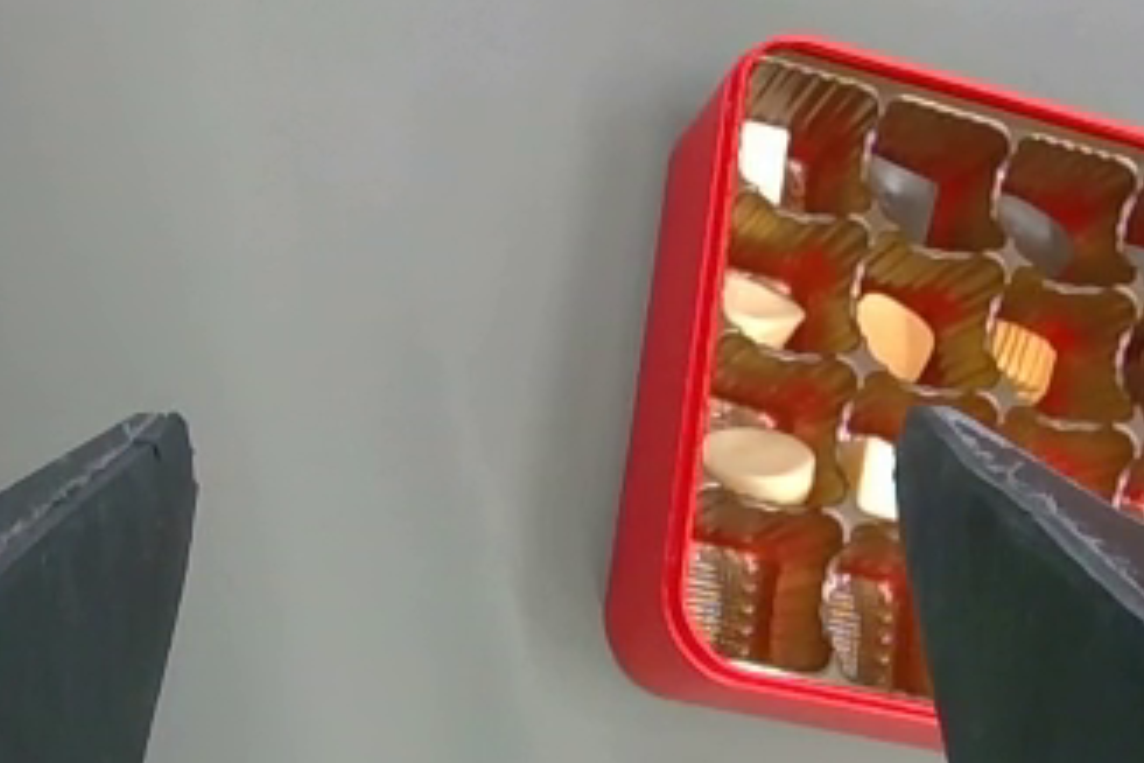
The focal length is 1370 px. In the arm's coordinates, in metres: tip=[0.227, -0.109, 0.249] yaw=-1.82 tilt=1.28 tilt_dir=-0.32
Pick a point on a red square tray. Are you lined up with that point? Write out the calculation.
Red square tray: at (659, 642)
Where the gripper would land if lowered straight down: (343, 677)
Error right in the image ≈ 0.076 m
Error up in the image ≈ 0.007 m
Image right, in the arm's axes = (cos(yaw), sin(yaw)) = (cos(-1.82), sin(-1.82)) = (-0.247, -0.969)
Image up, in the arm's axes = (-sin(yaw), cos(yaw)) = (0.969, -0.247)
Move = error right × image right + error up × image up = 0.076 × (-0.247, -0.969) + 0.007 × (0.969, -0.247) = (-0.012, -0.075) m
Target = tip + move = (0.227, -0.109) + (-0.012, -0.075) = (0.215, -0.184) m
Length of the move = √((-0.012)² + (-0.075)²) = 0.076 m
Lined up (within 0.02 m)? 0.076 ≥ 0.02, so no
